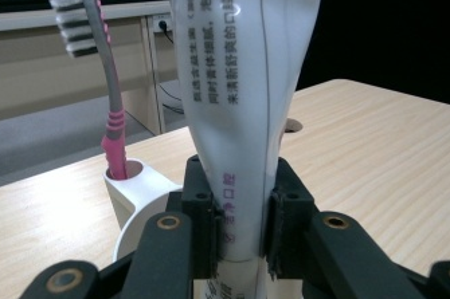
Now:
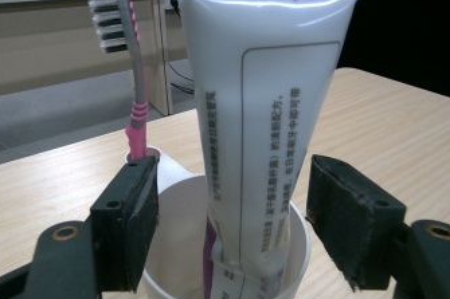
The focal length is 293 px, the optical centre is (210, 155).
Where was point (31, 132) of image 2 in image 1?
[21, 158]
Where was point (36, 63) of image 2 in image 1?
[26, 89]
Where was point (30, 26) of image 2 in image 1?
[19, 52]
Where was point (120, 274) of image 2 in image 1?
on the gripper
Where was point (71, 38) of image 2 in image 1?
[61, 63]
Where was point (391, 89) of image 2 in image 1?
[386, 97]
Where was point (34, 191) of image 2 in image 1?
[15, 221]
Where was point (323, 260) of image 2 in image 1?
hidden
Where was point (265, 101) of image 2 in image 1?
moved
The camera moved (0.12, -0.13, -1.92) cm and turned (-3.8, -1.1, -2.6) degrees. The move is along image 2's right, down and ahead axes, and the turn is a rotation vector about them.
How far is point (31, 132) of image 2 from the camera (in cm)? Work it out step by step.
In image 1: (21, 158)
Lens distortion: small
Corrected for the turn = (21, 158) rotated by (3.8, 1.1, 2.6) degrees = (29, 130)
Shift in x = 29 - 31 = -2 px, too small to triangulate
Estimated depth ≈ 162.7 cm
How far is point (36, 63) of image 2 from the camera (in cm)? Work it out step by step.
In image 1: (26, 89)
Lens distortion: small
Corrected for the turn = (26, 89) rotated by (3.8, 1.1, 2.6) degrees = (34, 61)
Shift in x = 34 - 36 = -2 px, too small to triangulate
Estimated depth ≈ 125.6 cm
